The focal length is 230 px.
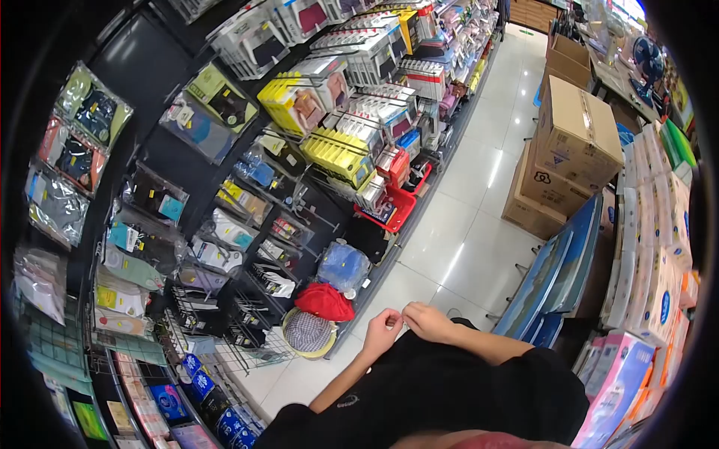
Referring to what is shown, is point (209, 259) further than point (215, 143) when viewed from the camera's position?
Yes

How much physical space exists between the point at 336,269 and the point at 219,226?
77.6 cm

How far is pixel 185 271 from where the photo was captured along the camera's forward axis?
0.664m

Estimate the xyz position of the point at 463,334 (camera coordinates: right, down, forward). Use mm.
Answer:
(228, 244, 411)

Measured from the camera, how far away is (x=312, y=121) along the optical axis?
76.0cm

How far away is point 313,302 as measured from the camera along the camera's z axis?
130.1 cm

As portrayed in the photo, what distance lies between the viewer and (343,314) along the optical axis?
4.299 ft

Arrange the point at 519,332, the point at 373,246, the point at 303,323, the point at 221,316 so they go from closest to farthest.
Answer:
1. the point at 519,332
2. the point at 221,316
3. the point at 303,323
4. the point at 373,246

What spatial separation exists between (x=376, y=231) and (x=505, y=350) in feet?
3.827

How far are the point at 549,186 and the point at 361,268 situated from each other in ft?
3.728

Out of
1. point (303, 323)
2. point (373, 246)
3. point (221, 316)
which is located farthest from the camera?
point (373, 246)

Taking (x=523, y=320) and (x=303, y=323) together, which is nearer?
(x=523, y=320)

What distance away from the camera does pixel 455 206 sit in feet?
7.869

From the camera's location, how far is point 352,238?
1462 mm

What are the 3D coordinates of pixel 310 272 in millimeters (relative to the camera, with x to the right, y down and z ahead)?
(-291, 331, 1417)

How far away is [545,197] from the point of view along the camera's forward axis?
0.951m

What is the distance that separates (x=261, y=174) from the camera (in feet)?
2.328

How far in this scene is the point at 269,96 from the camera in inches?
24.61

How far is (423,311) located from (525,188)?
0.990 metres

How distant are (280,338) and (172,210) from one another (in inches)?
42.21

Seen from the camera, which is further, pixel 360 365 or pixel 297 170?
pixel 297 170

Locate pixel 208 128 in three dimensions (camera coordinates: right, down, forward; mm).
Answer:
(-430, -265, 528)

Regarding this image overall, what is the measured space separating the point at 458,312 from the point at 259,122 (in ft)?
4.689
